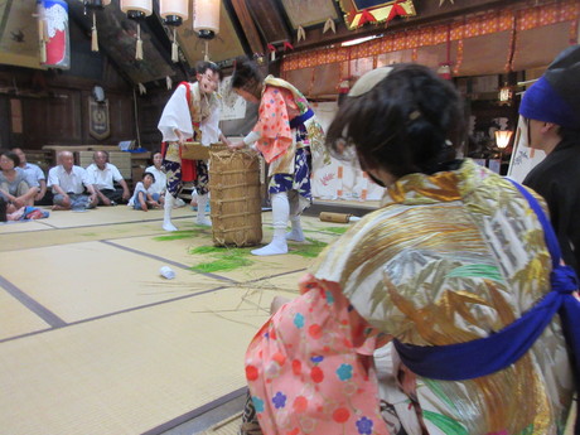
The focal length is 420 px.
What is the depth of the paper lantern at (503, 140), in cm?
626.2
